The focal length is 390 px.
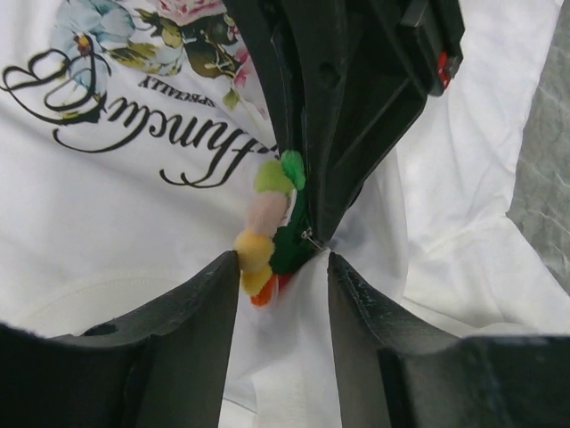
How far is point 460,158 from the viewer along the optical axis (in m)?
0.23

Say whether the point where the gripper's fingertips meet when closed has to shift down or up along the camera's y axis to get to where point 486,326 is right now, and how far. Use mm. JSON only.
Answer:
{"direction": "down", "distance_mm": 45}

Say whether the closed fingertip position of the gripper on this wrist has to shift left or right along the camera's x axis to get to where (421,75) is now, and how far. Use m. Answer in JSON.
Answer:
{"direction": "right", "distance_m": 0.056}

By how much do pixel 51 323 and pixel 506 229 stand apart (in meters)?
0.26

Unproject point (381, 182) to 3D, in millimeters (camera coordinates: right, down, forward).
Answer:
(54, -18, 212)

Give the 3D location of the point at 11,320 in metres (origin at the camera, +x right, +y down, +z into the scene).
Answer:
(-0.143, 0.056, 0.204)

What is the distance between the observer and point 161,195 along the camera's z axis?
0.22 m

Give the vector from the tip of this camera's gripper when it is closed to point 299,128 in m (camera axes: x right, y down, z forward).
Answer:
(0.006, -0.052, 0.004)

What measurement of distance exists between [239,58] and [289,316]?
0.16 meters

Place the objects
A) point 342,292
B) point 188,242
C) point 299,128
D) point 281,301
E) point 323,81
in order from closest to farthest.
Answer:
point 342,292 < point 323,81 < point 299,128 < point 281,301 < point 188,242

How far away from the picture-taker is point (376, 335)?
7.0cm

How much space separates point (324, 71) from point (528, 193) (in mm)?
186

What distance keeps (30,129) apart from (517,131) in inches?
11.63

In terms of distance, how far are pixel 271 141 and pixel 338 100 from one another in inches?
4.07

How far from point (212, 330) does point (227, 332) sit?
21 mm

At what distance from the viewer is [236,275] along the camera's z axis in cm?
13.5

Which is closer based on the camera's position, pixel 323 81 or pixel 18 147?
pixel 323 81

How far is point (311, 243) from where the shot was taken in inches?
6.85

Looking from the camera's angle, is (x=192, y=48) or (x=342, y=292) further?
(x=192, y=48)

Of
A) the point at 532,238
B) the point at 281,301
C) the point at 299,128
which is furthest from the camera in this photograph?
the point at 532,238

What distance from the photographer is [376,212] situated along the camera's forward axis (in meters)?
0.20

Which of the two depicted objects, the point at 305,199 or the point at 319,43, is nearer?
the point at 319,43

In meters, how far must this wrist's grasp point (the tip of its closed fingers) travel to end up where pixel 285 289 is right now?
0.04

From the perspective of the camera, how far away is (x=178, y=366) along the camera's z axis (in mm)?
72

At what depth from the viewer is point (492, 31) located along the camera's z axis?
25.4 centimetres

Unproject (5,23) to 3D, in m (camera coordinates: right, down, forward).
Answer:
(-0.164, -0.111, 0.230)

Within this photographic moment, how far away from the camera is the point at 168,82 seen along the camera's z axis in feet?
0.73
